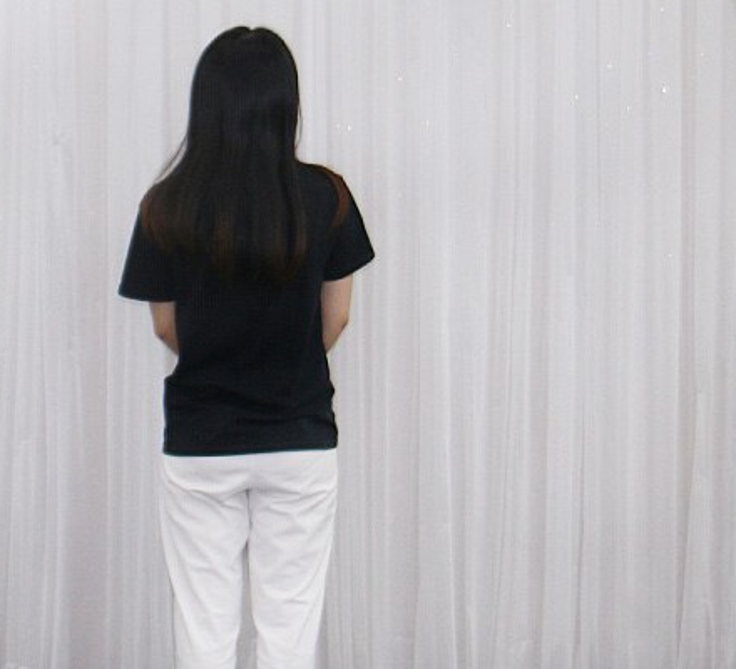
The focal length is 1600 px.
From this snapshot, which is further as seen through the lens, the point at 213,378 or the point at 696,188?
the point at 696,188

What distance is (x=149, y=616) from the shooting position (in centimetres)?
363

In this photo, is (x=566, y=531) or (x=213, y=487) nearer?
(x=213, y=487)

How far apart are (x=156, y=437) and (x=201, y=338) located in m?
0.65

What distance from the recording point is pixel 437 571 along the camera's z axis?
3.67 metres

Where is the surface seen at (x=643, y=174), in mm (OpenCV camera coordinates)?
(620, -362, 3635)

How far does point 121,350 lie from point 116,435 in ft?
0.63

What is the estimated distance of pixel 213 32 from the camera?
3516 millimetres

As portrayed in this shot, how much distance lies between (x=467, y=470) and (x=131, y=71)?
1.17 meters

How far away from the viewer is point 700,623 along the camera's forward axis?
12.2 feet

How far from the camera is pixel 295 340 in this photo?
3.00 metres

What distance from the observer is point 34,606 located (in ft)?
11.8

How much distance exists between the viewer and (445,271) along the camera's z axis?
3.60 meters

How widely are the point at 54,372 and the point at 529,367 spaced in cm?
107

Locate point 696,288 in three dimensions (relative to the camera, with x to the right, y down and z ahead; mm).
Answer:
(742, -107, 3676)

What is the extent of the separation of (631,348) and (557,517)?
415 millimetres

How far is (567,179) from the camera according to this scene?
3.62 meters

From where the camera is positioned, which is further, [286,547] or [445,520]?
[445,520]

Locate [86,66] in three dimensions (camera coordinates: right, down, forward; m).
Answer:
(-0.63, -0.59, 3.49)

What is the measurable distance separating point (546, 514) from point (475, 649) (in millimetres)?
340

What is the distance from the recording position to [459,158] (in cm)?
359
